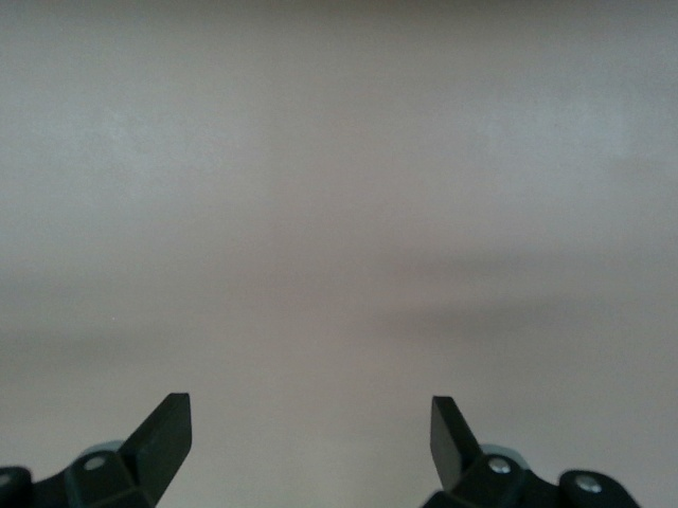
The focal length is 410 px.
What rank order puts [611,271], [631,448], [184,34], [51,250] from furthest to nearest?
[631,448], [611,271], [51,250], [184,34]

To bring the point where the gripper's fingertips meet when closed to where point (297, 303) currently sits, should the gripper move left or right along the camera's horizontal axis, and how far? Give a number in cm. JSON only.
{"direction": "left", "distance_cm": 5.1}

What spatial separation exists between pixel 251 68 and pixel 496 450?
0.65 m

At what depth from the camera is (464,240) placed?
0.57m

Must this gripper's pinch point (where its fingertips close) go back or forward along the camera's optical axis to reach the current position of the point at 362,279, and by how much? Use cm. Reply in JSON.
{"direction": "forward", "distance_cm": 41.0}

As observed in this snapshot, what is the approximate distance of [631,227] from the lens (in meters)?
0.58

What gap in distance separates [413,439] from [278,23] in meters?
0.61

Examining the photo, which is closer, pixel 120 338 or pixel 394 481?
pixel 120 338

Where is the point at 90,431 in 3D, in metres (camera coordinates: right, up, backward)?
(-0.364, -0.255, -0.588)

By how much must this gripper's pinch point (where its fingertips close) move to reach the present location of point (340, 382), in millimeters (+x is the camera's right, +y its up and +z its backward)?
(9, -126, -434)

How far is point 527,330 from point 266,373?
15.17 inches

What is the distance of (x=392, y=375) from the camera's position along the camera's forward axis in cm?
60.0

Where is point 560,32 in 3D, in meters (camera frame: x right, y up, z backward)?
(0.289, 0.295, -0.535)

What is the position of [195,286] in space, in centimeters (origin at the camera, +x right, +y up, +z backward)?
(-20.1, -4.2, -56.2)

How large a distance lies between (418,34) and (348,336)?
1.363ft

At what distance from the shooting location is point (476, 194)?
0.56m

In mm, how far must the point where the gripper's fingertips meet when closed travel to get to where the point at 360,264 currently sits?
410

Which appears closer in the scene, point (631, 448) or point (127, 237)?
point (127, 237)

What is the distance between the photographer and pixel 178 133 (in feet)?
1.74

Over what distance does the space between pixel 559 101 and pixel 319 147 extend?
0.33m

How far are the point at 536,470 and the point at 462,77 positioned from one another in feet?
1.97

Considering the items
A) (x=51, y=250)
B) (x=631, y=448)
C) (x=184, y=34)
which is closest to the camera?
(x=184, y=34)

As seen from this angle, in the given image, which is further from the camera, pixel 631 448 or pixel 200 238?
pixel 631 448

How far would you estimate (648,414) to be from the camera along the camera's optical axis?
63.4cm

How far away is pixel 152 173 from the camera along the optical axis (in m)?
0.54

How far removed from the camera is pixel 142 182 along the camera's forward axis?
53.6 cm

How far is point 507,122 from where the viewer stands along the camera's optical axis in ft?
1.80
